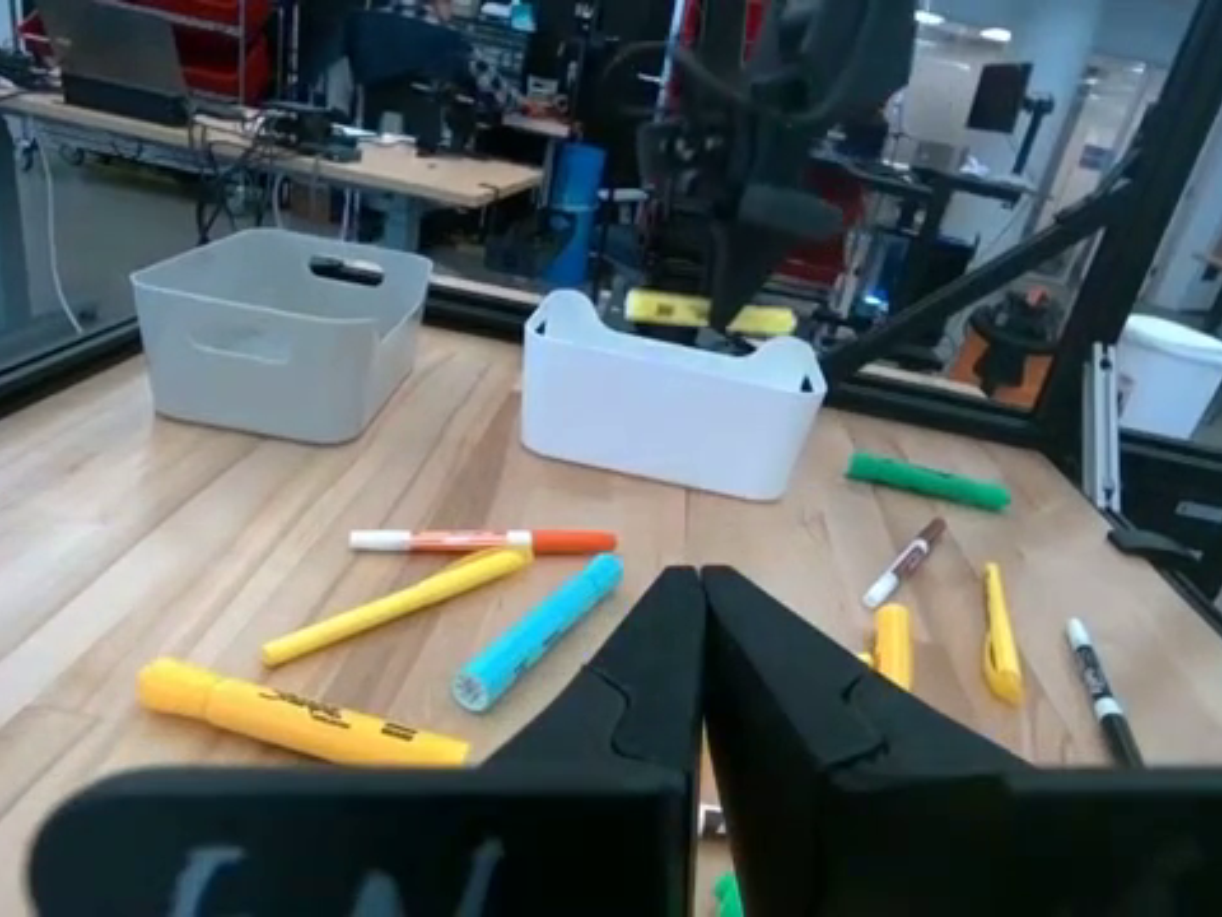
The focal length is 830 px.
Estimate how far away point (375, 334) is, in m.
0.49
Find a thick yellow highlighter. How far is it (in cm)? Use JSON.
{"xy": [999, 658], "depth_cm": 41.1}
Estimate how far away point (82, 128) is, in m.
1.95
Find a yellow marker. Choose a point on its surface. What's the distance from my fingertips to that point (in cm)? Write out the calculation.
Where the fingertips would meet: at (706, 611), depth ≈ 11.0 cm
Yellow marker: at (479, 569), depth ≈ 39.8 cm
Forward = object depth − fingertip depth = 39.8 − 11.0 = 28.8 cm
Right of the fingertips ≈ -8.2 cm
Down from the fingertips ≈ 3.0 cm
Distance = √(forward² + right² + down²) = √(28.8² + (-8.2)² + 3.0²) = 30.1 cm
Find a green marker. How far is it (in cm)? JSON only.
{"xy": [874, 469], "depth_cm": 60.8}
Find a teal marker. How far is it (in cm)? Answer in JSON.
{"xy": [490, 673], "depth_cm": 32.4}
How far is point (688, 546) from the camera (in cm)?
47.6
